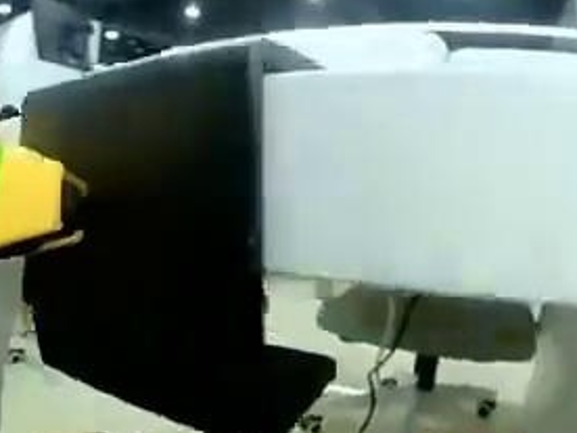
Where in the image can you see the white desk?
[575,199]

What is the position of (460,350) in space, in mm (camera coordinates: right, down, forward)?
(339, 260, 791)

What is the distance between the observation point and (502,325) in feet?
2.647

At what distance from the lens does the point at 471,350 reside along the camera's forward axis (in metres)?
0.790

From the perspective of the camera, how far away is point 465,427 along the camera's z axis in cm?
109.5

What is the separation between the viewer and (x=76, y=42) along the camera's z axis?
1.916 metres

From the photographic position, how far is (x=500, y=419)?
3.652 ft

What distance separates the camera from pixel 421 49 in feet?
2.766

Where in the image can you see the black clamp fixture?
(157, 252)

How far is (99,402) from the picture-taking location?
1.208 m

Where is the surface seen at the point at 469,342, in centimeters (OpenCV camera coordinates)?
(35.7, 24.4, 79.4)

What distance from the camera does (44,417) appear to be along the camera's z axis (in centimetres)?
108.7
